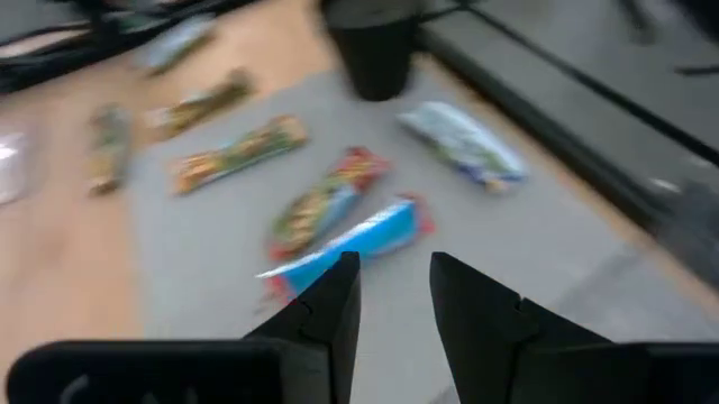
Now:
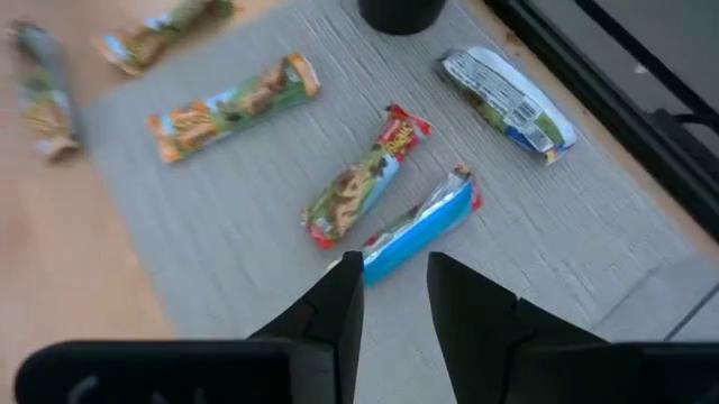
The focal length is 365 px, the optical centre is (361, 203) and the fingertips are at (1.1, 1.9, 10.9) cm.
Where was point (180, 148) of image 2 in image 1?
[189, 181]
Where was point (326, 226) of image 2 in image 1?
[283, 239]
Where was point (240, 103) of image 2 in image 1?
[238, 148]
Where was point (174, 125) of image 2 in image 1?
[188, 163]
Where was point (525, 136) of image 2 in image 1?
[473, 168]
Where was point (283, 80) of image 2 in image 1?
[274, 132]
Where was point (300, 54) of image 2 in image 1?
[295, 115]
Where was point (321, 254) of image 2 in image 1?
[276, 262]
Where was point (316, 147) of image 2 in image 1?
[292, 181]
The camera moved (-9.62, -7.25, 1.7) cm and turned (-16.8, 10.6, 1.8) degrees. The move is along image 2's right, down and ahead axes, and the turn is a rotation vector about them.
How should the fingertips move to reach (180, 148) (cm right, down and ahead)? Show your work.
Match in image 1: (189, 181)
Lens distortion: small
With the camera's turn undone = (189, 181) rotated by (16.8, -10.6, -1.8) degrees = (79, 66)
Shift in x = 79 − 180 = -101 px
Pixels from centre = 79 − 361 = -282 px
Depth = (focal length × move right − pixels from centre × move ahead) / shift = (365 × (-9.62) − (-282) × 1.7) / (-101) = (-3511.3 − (-479.4)) / (-101) = -3031.9 / (-101) = 30.0 cm
Right of the camera = (x − centre x) × depth / focal length = (180 − 361) × 30.0 / 365 = -14.9 cm
Down from the camera = (y − centre y) × depth / focal length = (148 − 203) × 30.0 / 365 = -4.5 cm
Offset = (right, down, depth) − fingertips = (-14.9, -4.5, 30.0) − (1.1, 1.9, 10.9) = (-16.0, -6.4, 19.1) cm
Would the fingertips close on that exact spot? no
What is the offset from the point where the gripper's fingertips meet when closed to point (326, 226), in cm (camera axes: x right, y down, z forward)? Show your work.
Match in image 1: (283, 239)
Lens distortion: small
With the camera's turn undone = (283, 239) rotated by (16.8, -10.6, -1.8) degrees = (206, 133)
Shift in x = 206 − 326 = -120 px
Pixels from centre = 206 − 361 = -155 px
Depth = (focal length × move right − pixels from centre × move ahead) / shift = (365 × (-9.62) − (-155) × 1.7) / (-120) = (-3511.3 − (-263.5)) / (-120) = -3247.8 / (-120) = 27.1 cm
Right of the camera = (x − centre x) × depth / focal length = (326 − 361) × 27.1 / 365 = -2.6 cm
Down from the camera = (y − centre y) × depth / focal length = (226 − 203) × 27.1 / 365 = 1.7 cm
Offset = (right, down, depth) − fingertips = (-2.6, 1.7, 27.1) − (1.1, 1.9, 10.9) = (-3.7, -0.2, 16.2) cm
Would the fingertips close on that exact spot? no
